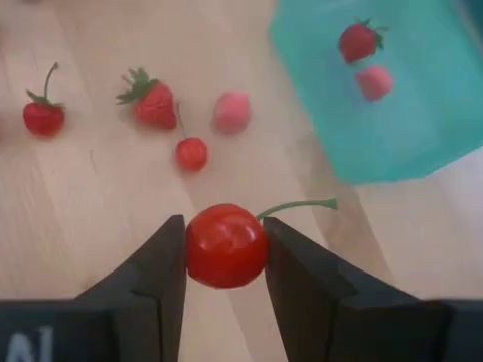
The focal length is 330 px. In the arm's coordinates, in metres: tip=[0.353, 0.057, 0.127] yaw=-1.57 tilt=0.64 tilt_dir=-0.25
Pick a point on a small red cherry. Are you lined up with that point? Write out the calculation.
Small red cherry: pixel (225, 244)
Where the gripper would land if it went straight down: (230, 235)
Error right in the image ≈ -0.005 m
Error up in the image ≈ -0.004 m
Image right, in the arm's axes = (cos(yaw), sin(yaw)) = (cos(-1.57), sin(-1.57)) = (0.001, -1.000)
Image up, in the arm's axes = (-sin(yaw), cos(yaw)) = (1.000, 0.001)
Move = error right × image right + error up × image up = -0.005 × (0.001, -1.000) + (-0.004) × (1.000, 0.001) = (-0.004, 0.005) m
Goal = tip + move = (0.353, 0.057) + (-0.004, 0.005) = (0.349, 0.062) m
Length of the move = √((-0.004)² + 0.005²) = 0.006 m
Lined up (within 0.02 m)? 0.006 < 0.02, so yes
